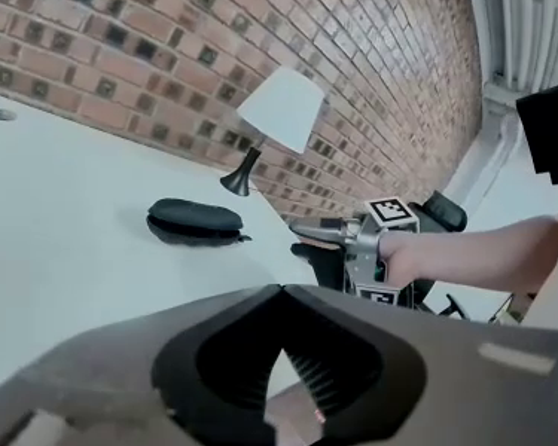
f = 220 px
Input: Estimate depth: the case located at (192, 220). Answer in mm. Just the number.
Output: 353
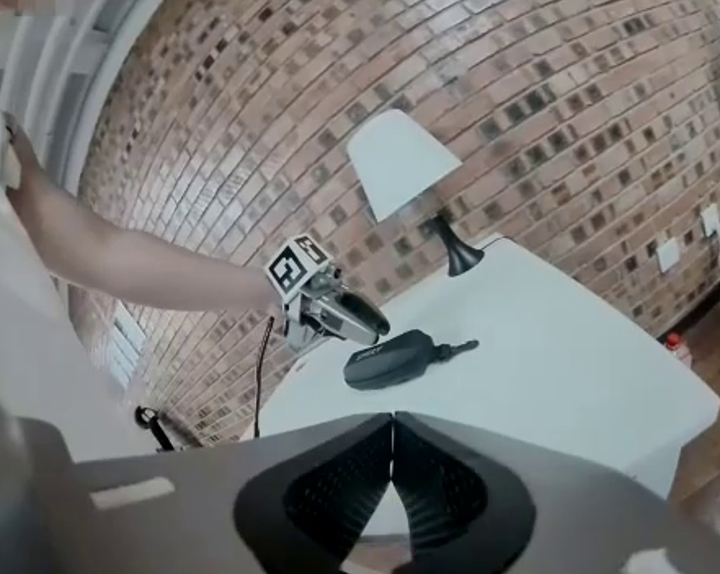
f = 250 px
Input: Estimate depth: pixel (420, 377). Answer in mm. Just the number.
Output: 312
